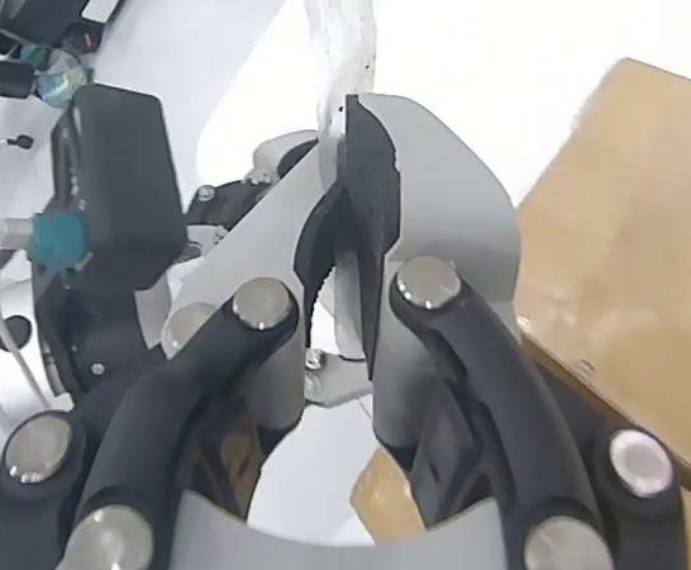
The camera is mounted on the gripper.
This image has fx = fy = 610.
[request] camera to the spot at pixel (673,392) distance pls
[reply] 21.6 cm
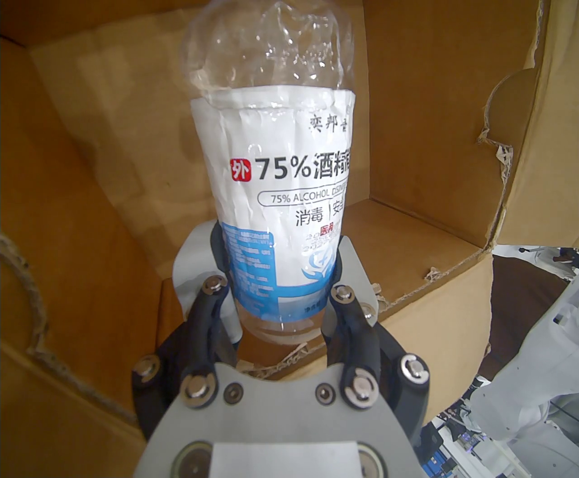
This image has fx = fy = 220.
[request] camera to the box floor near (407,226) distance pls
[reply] 23.2 cm
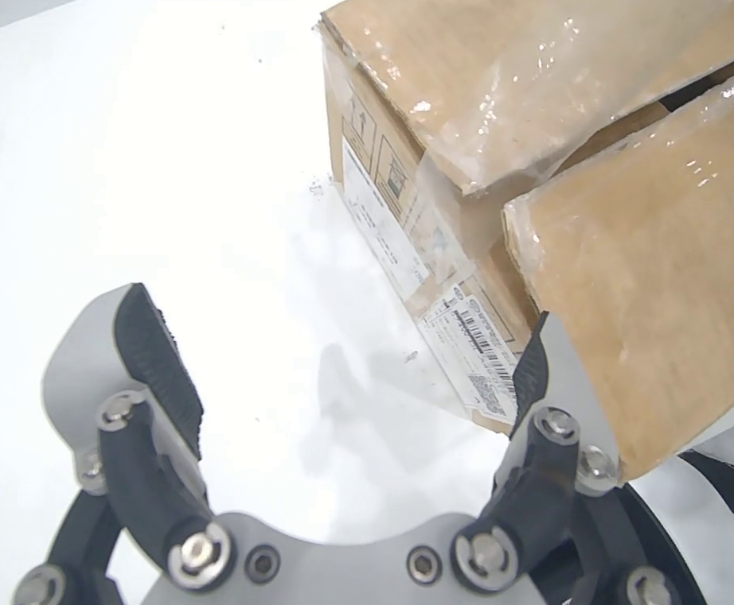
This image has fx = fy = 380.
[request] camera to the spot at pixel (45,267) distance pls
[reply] 30.1 cm
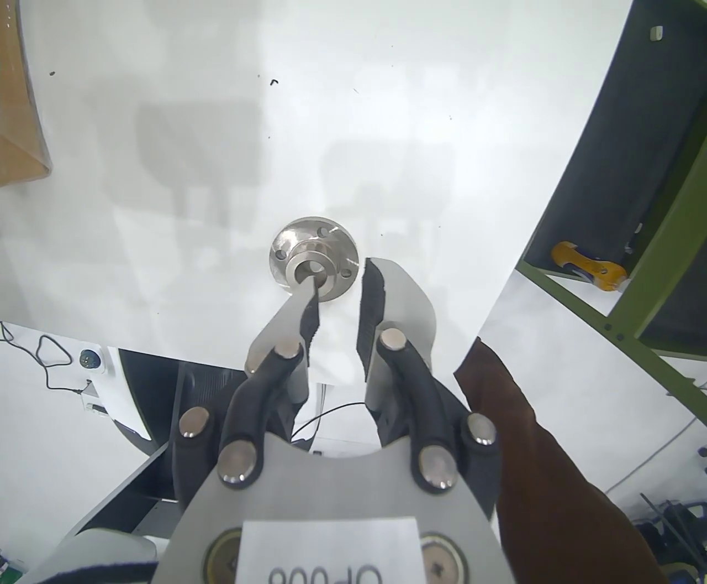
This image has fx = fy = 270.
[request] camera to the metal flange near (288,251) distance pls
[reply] 16.2 cm
